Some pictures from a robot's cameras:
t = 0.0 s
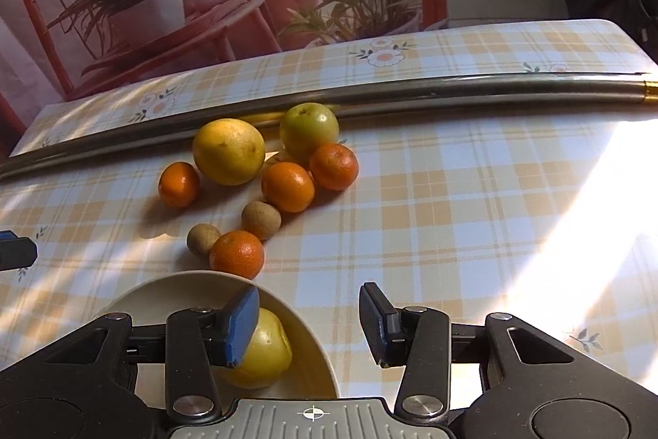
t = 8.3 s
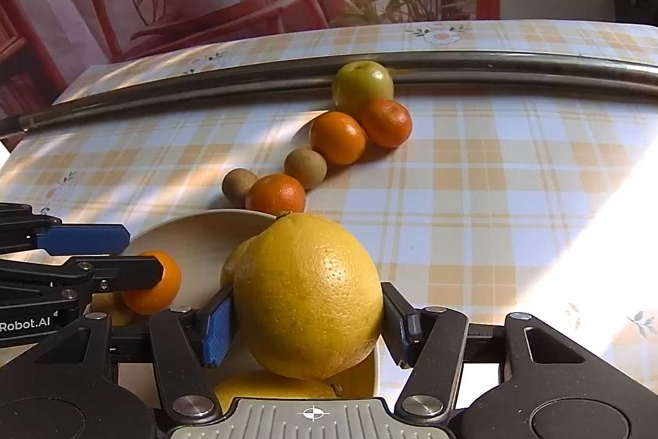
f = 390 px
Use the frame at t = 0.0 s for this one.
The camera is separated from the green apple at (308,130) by 29.2 centimeters.
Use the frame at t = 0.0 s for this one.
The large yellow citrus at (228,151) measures 5.9 centimeters across.
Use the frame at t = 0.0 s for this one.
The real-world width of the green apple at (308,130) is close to 5.1 centimeters.
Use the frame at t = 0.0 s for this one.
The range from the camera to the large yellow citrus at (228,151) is 28.6 centimeters.
